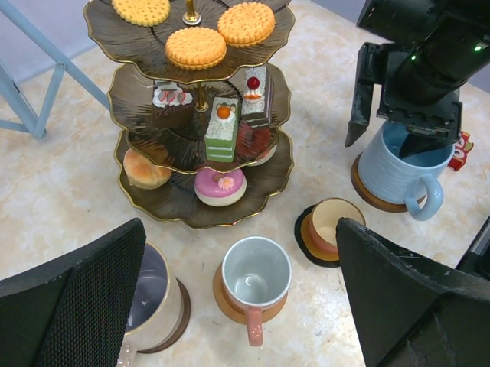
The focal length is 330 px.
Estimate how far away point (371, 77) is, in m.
0.372
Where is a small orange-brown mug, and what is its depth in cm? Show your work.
Pixel: (335, 208)
Endpoints: (314, 241), (351, 203)
Apparent size = √((351 - 314)² + (241 - 203)²) = 53 px
Actual size ≈ 6.6 cm
Depth = focal length · actual size / apparent size = 330 · 6.6 / 53 = 41.1 cm
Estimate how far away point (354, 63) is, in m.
0.634
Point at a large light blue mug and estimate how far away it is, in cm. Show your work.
Pixel: (398, 180)
Endpoints: (362, 154), (440, 184)
Apparent size = √((440 - 362)² + (184 - 154)²) = 84 px
Actual size ≈ 10.6 cm
Depth = focal length · actual size / apparent size = 330 · 10.6 / 84 = 41.6 cm
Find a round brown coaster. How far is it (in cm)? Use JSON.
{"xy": [222, 303], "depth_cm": 38.6}
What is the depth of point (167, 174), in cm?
43.9
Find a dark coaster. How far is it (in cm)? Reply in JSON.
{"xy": [326, 260], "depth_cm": 42.0}
